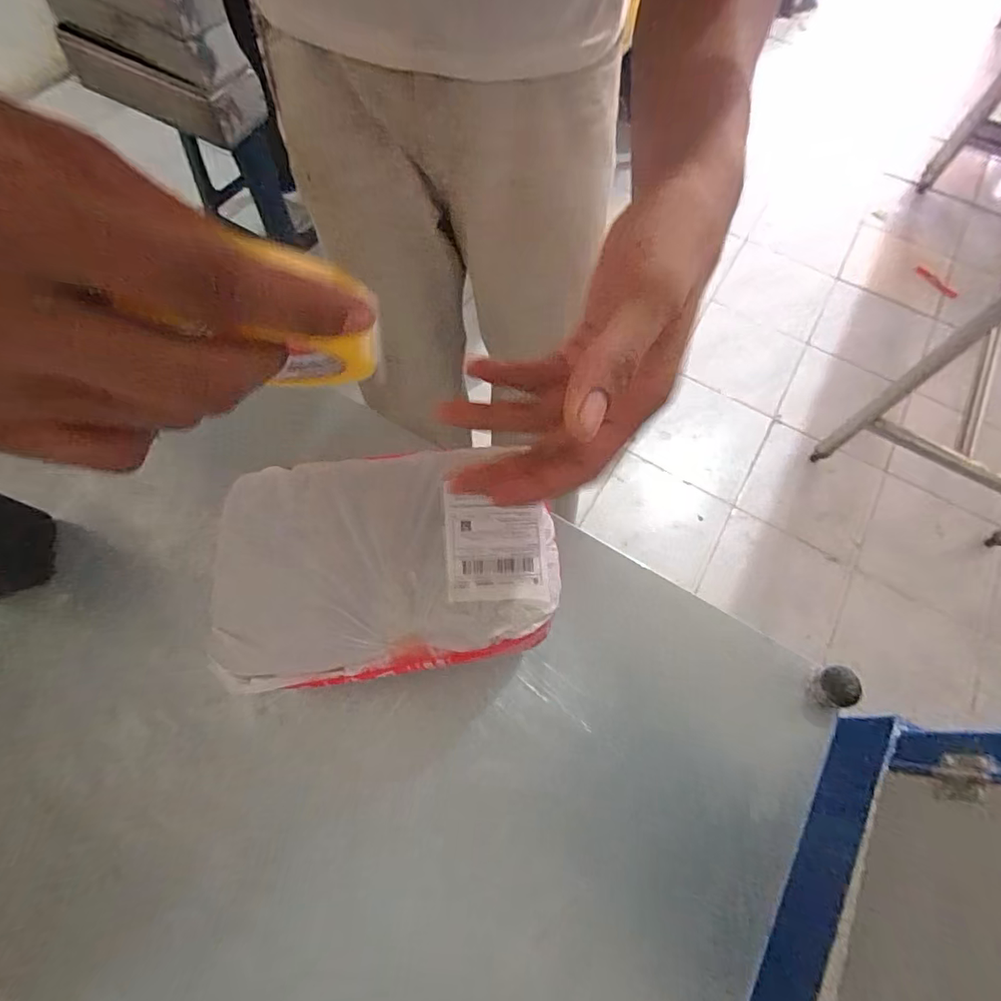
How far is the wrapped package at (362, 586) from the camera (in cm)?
28.7
